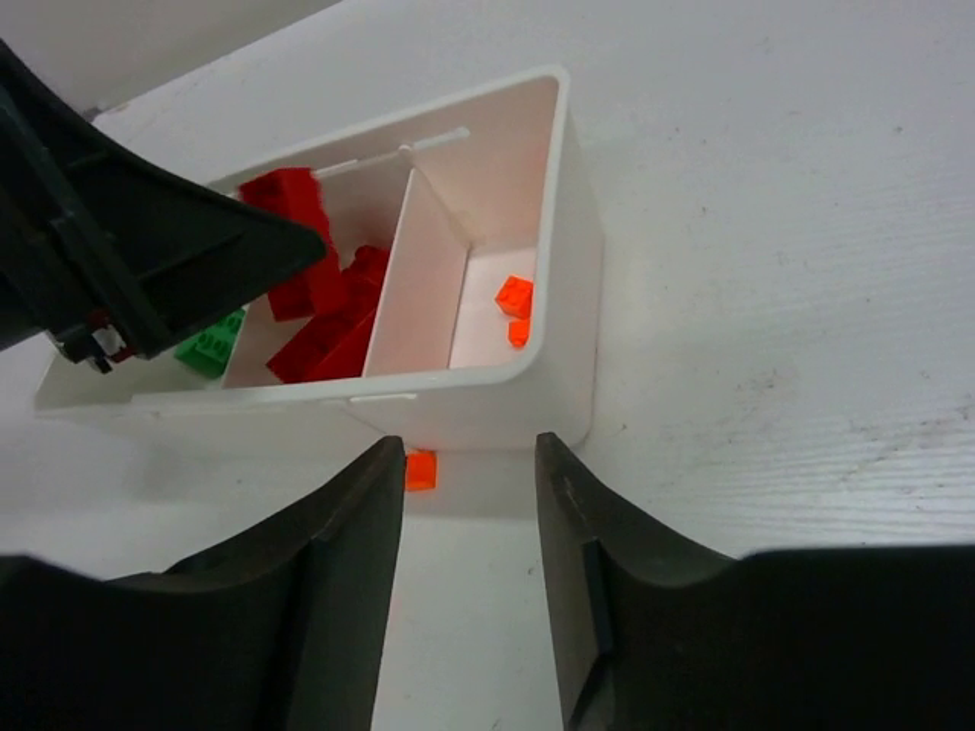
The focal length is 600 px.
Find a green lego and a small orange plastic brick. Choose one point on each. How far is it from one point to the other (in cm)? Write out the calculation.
Green lego: pixel (207, 351), depth ≈ 36.5 cm
Small orange plastic brick: pixel (512, 297), depth ≈ 29.5 cm
Offset in the image plane ≈ 18.5 cm
Depth offset = 36.5 − 29.5 = 7.0 cm
Total distance = √(offset in the image plane² + depth offset²) = √(18.5² + 7.0²) = 19.8 cm
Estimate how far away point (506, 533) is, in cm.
26.4
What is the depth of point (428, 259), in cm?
29.9
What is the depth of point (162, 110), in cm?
66.3
